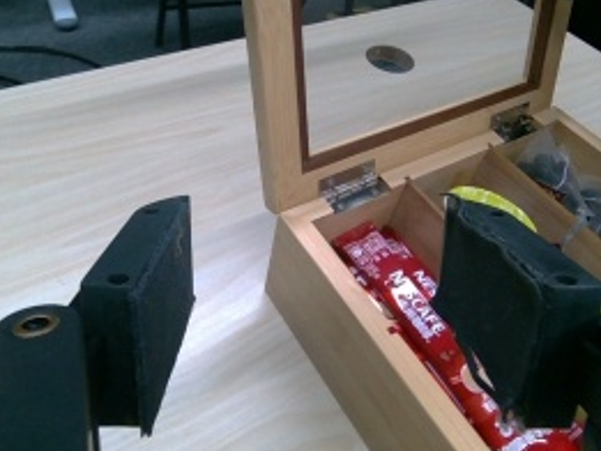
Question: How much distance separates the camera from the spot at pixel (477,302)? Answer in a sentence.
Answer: Seen from the camera, the spot at pixel (477,302) lies at a depth of 9.1 centimetres.

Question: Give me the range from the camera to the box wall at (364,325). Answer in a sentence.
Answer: The camera depth at the box wall at (364,325) is 22.2 centimetres.

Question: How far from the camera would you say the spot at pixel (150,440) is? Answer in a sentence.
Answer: From the viewpoint of this photo, the spot at pixel (150,440) is 24.7 centimetres away.

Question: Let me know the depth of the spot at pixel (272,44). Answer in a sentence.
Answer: The camera's distance to the spot at pixel (272,44) comes out to 21.5 centimetres.

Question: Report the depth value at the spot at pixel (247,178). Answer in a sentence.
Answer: The spot at pixel (247,178) lies at roughly 37.0 centimetres from the camera.

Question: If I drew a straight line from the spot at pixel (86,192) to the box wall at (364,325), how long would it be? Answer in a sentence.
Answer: distance from the spot at pixel (86,192) to the box wall at (364,325) is roughly 22.2 centimetres

